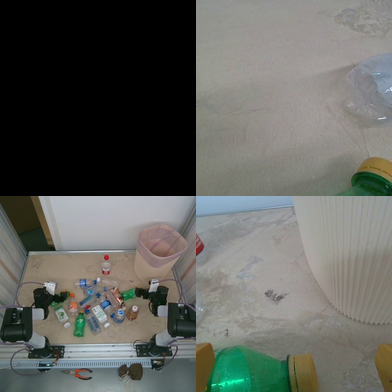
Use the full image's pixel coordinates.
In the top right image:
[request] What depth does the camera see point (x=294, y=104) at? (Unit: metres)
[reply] Around 0.215 metres
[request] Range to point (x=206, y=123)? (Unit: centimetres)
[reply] Around 19.7 centimetres
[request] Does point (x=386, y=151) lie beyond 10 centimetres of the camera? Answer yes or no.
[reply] Yes
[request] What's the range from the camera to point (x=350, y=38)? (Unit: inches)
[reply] Around 11.5 inches
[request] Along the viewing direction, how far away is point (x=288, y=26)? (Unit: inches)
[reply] Around 12.1 inches
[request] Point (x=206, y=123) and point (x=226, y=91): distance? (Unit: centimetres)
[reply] Around 4.1 centimetres
